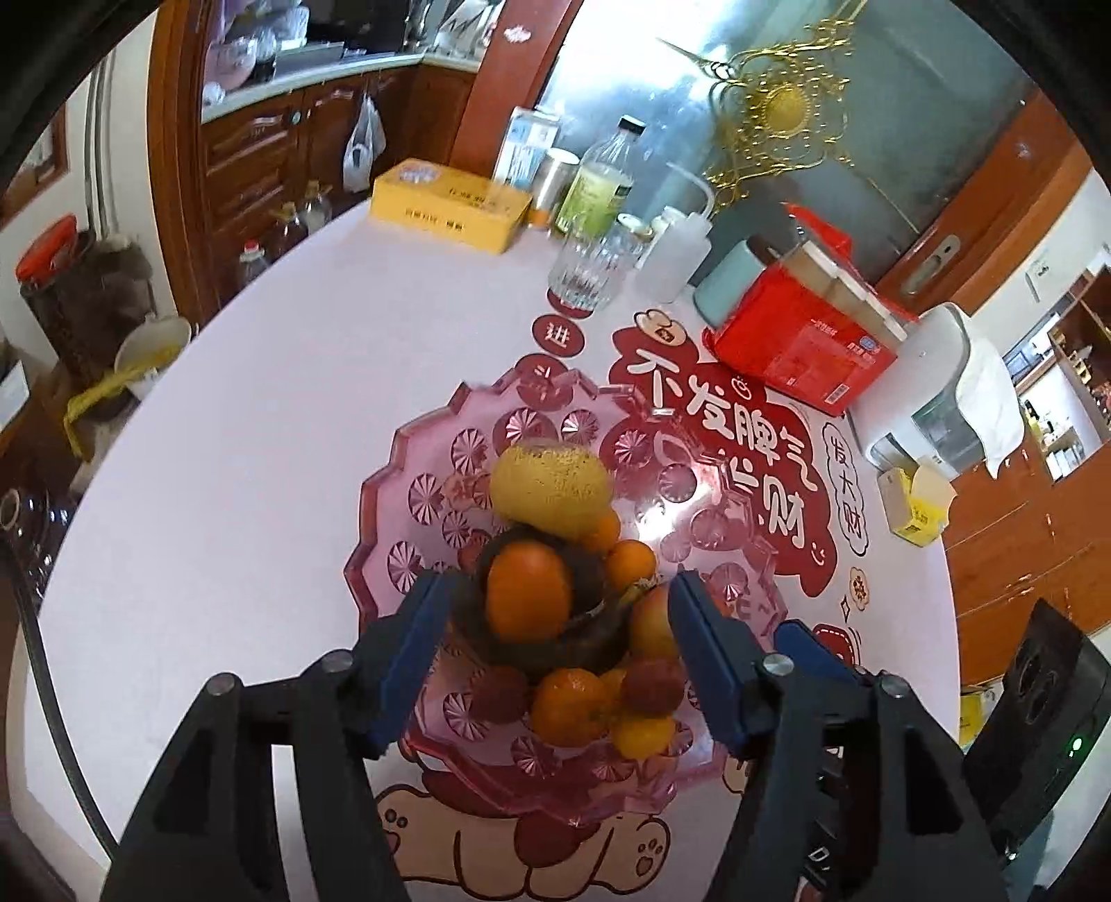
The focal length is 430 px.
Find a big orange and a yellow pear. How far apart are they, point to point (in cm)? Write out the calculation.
Big orange: pixel (527, 599), depth ~ 20.2 cm
Yellow pear: pixel (548, 489), depth ~ 22.8 cm
Gap across the image ~ 5.4 cm
Depth gap = 22.8 - 20.2 = 2.6 cm
Distance = sqrt(gap across the image**2 + depth gap**2) = sqrt(5.4**2 + 2.6**2) = 6.0 cm
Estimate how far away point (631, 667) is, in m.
0.205
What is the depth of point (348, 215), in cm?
41.1
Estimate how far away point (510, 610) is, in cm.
20.3
